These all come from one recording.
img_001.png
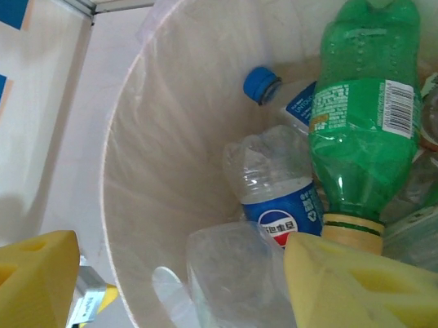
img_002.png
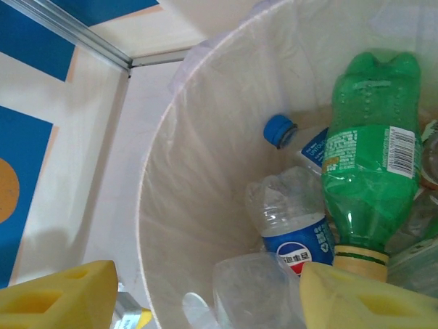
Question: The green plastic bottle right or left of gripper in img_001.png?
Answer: right

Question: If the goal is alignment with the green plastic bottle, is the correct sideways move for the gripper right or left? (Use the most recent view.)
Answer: right

